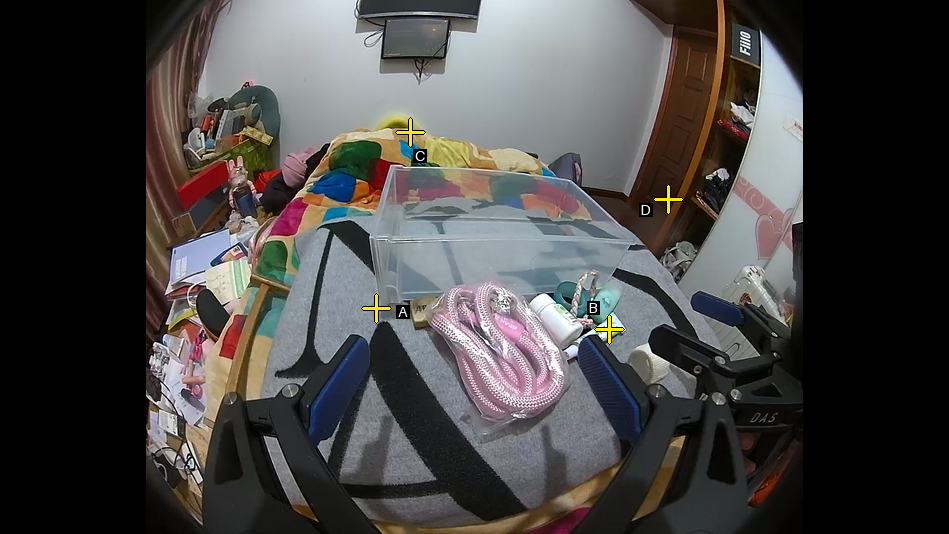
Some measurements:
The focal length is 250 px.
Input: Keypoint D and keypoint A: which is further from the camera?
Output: keypoint D
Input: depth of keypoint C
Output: 792mm
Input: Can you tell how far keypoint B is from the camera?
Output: 216mm
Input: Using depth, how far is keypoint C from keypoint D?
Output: 2107mm
